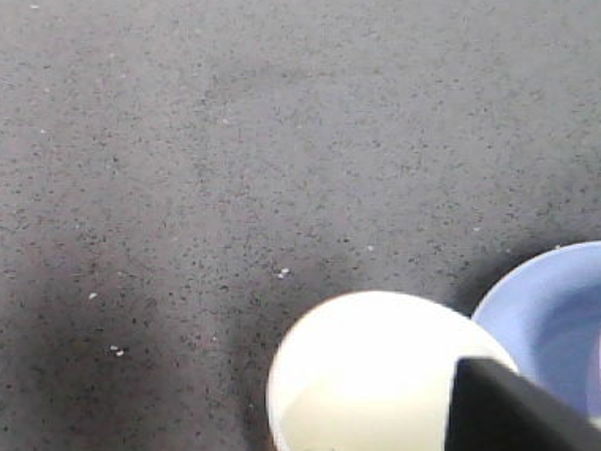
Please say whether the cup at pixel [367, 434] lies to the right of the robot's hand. Yes.
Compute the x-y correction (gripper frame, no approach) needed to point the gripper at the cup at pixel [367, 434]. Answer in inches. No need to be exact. To center the cup at pixel [367, 434] on the tool axis, the gripper moves 3 inches right and 5 inches down.
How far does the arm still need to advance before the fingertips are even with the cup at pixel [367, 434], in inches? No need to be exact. The cup at pixel [367, 434] lies ahead of the gripper tips, along the gripper axis, by 7 inches.
